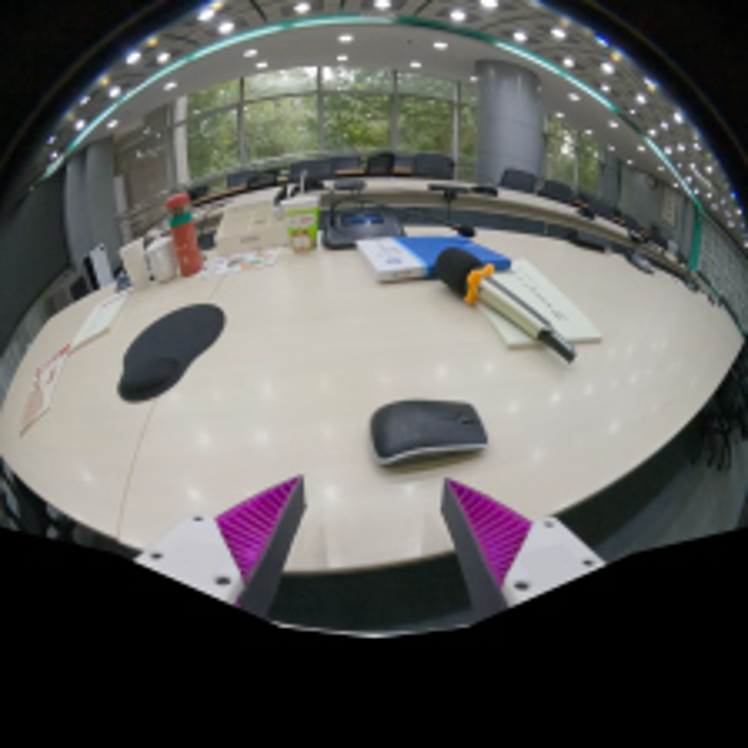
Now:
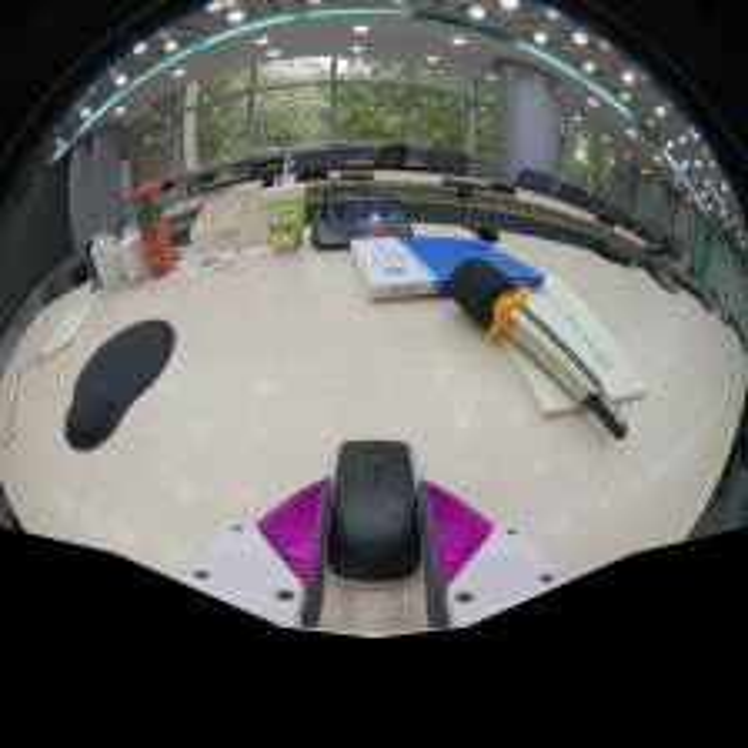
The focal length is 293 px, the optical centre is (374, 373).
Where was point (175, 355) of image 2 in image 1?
[227, 327]
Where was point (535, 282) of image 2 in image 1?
[504, 264]
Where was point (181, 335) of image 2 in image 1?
[229, 313]
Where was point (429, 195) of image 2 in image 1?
[417, 200]
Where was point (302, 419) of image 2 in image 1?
[339, 353]
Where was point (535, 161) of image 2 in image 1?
[519, 161]
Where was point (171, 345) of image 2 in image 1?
[223, 320]
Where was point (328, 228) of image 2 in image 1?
[336, 232]
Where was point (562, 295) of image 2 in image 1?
[528, 273]
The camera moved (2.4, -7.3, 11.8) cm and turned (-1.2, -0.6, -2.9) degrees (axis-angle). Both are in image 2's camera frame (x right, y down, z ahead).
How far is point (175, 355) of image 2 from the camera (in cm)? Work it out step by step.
Same point in image 1: (227, 327)
Lens distortion: too large to triangulate
Estimated depth ≈ 29.9 cm
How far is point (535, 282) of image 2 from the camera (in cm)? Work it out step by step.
Same point in image 1: (504, 264)
Lens distortion: too large to triangulate
Estimated depth ≈ 40.0 cm
